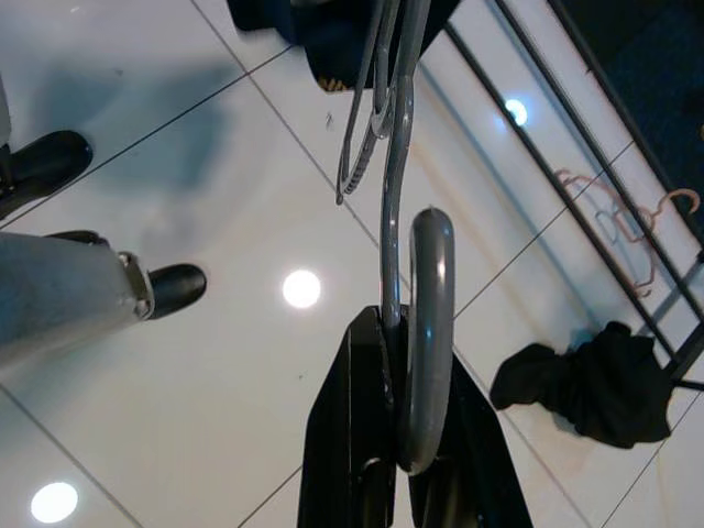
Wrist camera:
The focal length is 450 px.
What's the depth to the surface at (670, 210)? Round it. 97 centimetres.
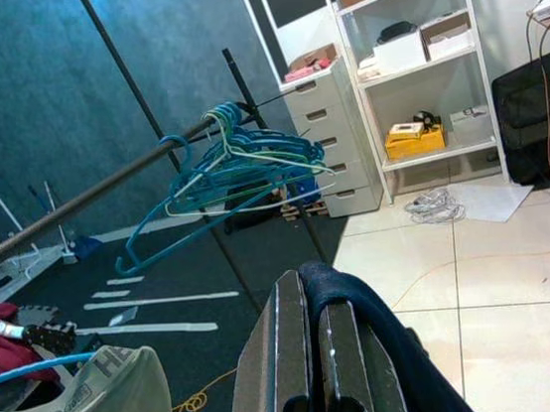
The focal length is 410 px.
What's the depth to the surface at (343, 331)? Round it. 8 centimetres.
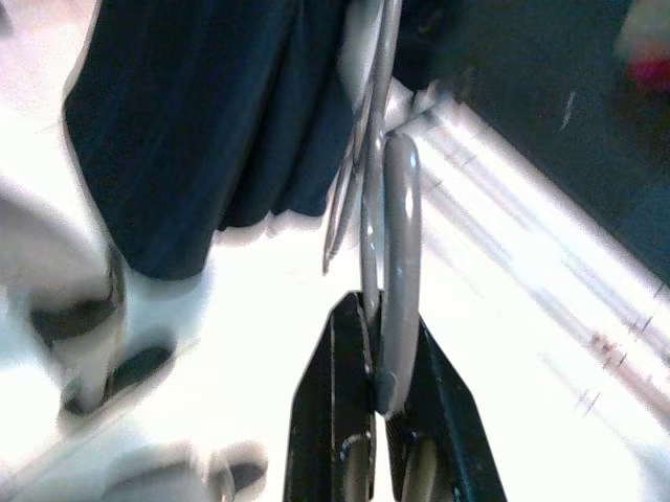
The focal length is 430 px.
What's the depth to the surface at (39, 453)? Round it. 65 centimetres.
